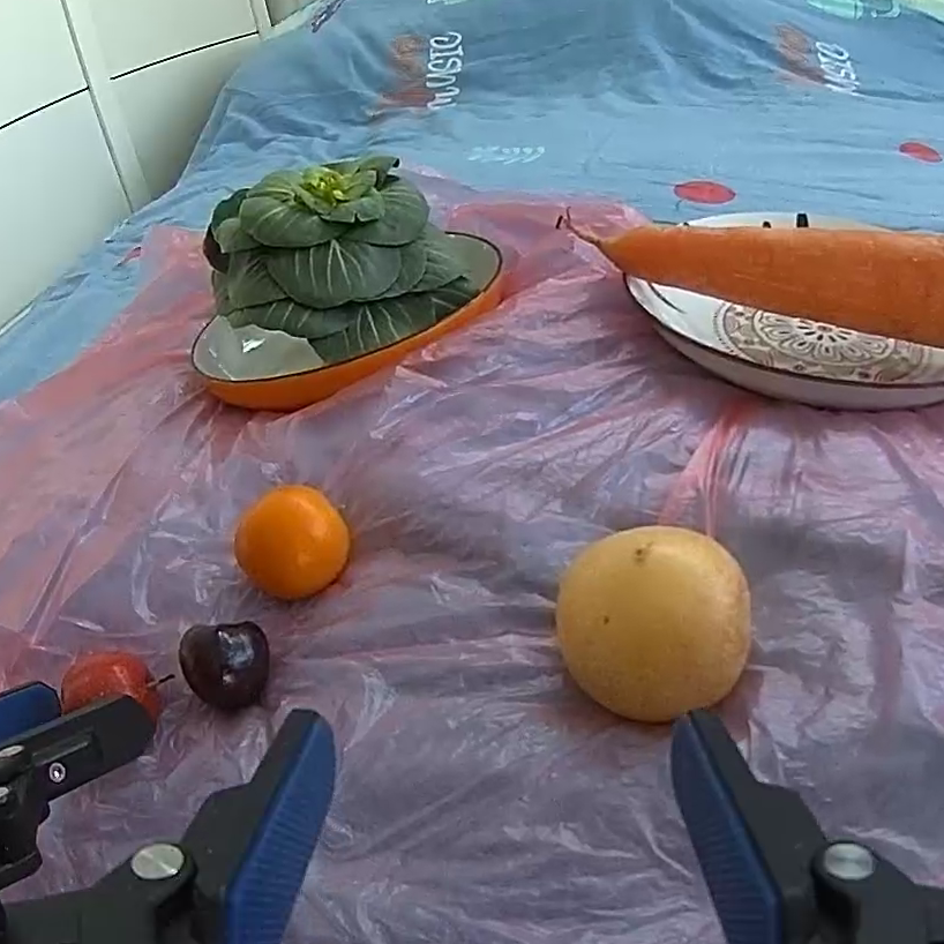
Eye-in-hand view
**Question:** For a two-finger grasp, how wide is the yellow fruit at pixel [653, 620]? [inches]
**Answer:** 1.9 inches

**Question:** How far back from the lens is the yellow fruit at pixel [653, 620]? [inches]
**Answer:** 6.4 inches

